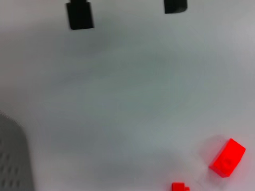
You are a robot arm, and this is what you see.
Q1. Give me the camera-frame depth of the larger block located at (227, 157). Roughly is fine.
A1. Estimated at 20 cm.

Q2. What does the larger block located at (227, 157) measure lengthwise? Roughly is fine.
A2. Around 3 cm long.

